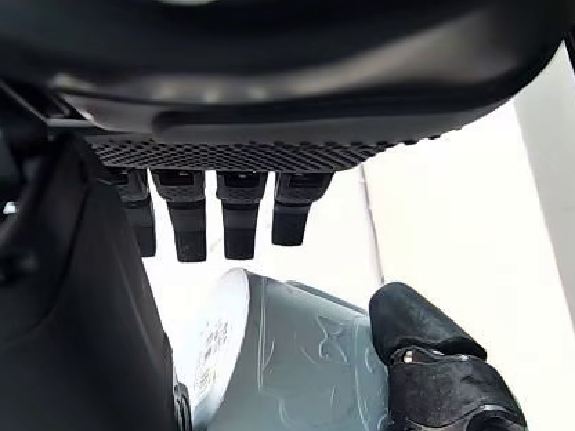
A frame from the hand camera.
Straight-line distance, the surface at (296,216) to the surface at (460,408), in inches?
roughly 3.0 in
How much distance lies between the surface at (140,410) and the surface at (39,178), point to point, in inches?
roughly 1.8 in
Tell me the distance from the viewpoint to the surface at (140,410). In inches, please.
roughly 2.8 in
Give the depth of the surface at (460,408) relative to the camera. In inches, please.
roughly 4.5 in
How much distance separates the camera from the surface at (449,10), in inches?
roughly 2.0 in
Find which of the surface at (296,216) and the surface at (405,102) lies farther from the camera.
the surface at (296,216)
